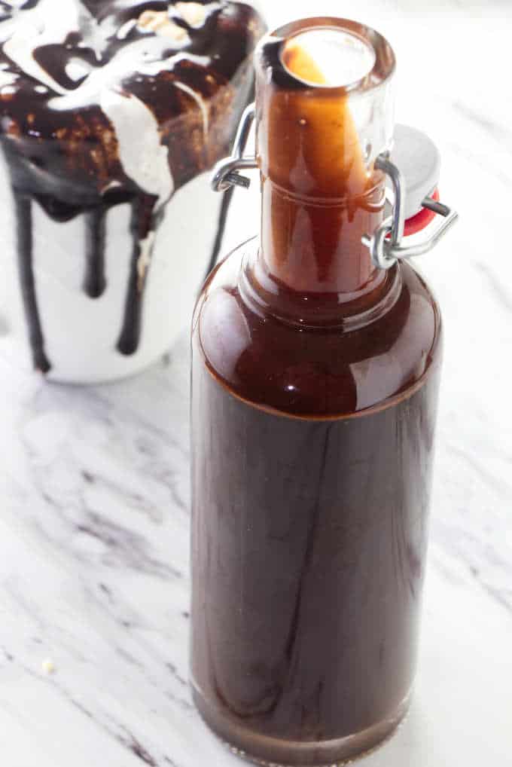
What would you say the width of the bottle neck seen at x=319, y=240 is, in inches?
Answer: 1.2 in
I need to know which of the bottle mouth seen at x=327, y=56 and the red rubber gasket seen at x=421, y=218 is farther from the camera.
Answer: the red rubber gasket
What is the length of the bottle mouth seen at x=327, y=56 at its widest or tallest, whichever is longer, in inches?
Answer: 1.2 in
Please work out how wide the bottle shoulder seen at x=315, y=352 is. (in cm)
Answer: 6.0 cm
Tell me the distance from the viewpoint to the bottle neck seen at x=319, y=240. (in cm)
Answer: 43.7 cm
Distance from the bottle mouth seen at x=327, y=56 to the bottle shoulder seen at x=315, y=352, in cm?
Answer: 7.2 cm
